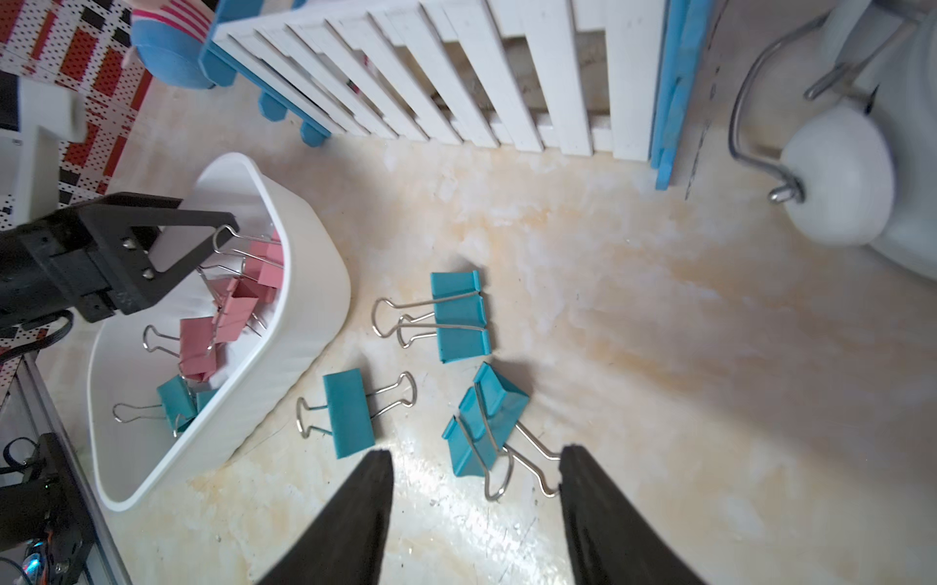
1. If the image is turned a quarter turn clockwise, does the teal clip seen at x=460, y=334 end up higher or lower than the pink clip seen at x=238, y=301?
lower
2. Is it untrue that the teal clip seen at x=460, y=334 is not left of the pink clip seen at x=238, y=301?
no
